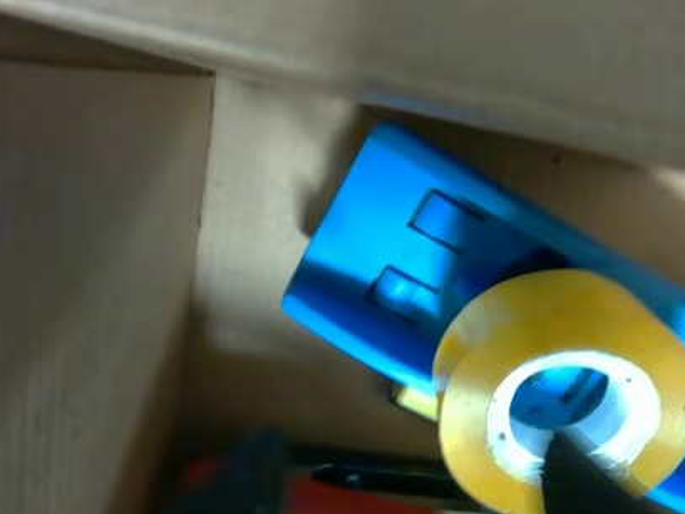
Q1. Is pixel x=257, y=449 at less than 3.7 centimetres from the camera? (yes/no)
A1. No.

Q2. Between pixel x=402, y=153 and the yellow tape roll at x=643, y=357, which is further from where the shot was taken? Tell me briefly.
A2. It's pixel x=402, y=153.

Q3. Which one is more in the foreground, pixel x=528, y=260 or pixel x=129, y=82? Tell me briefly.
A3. Pixel x=129, y=82 is nearer.

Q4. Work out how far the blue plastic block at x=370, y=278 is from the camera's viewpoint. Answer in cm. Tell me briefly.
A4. Estimated at 13.4 centimetres.

